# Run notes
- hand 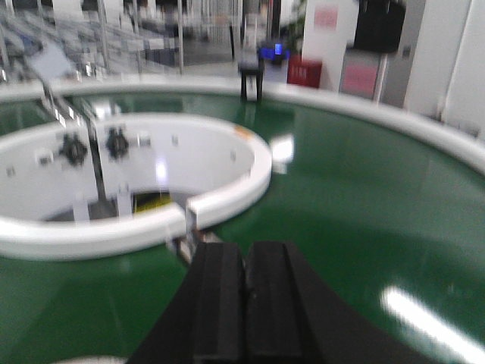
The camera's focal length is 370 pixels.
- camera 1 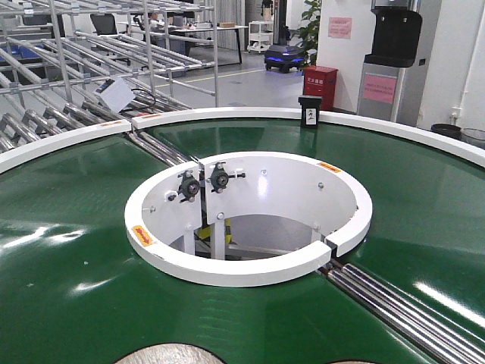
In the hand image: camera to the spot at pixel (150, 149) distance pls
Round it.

About 42 inches

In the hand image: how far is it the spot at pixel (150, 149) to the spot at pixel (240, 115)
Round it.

About 13 inches

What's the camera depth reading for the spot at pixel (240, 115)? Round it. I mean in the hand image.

About 49 inches

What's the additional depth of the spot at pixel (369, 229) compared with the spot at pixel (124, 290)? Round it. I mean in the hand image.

About 6 inches

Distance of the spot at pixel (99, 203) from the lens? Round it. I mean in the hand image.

About 42 inches

